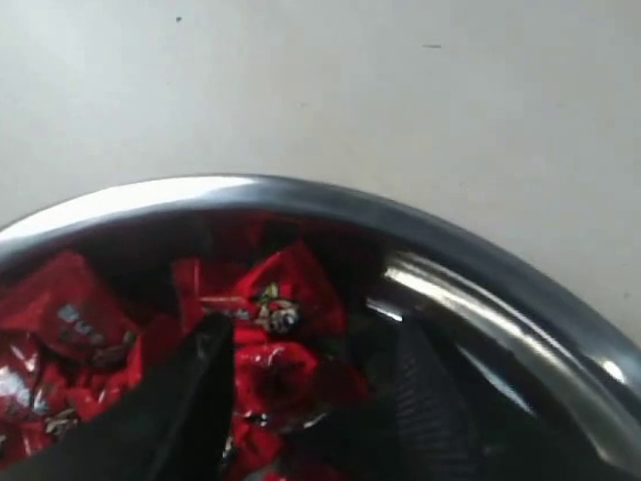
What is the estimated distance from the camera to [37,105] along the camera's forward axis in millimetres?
169

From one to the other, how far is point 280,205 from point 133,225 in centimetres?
3.4

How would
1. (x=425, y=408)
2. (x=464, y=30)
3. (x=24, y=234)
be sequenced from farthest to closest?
(x=464, y=30) → (x=24, y=234) → (x=425, y=408)

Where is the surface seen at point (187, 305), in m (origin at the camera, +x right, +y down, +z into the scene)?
(-0.032, 0.016, 0.139)

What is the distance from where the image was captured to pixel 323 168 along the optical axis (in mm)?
157

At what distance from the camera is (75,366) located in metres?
0.146

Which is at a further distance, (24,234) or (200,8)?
(200,8)

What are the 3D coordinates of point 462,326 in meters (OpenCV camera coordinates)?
(0.032, 0.020, 0.131)

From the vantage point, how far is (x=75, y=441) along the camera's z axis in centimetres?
7.2

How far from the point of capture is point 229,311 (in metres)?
0.133

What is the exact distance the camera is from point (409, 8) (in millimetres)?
156

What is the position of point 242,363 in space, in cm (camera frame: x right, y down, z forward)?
(-1.8, 2.9, 13.5)

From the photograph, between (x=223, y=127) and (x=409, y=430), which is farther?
(x=223, y=127)

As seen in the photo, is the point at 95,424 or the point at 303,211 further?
the point at 303,211

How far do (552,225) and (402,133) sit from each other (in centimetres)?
4.6

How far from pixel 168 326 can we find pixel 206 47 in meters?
0.082

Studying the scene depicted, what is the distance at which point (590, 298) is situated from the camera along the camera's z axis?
14.5cm

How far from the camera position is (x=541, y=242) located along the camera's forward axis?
0.484ft

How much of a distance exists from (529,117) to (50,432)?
0.481 feet

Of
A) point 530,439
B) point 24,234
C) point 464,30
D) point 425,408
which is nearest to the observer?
point 530,439

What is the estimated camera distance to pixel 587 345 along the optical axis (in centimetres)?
10.8

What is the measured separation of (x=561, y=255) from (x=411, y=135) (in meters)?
0.050

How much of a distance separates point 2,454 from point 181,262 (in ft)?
0.214
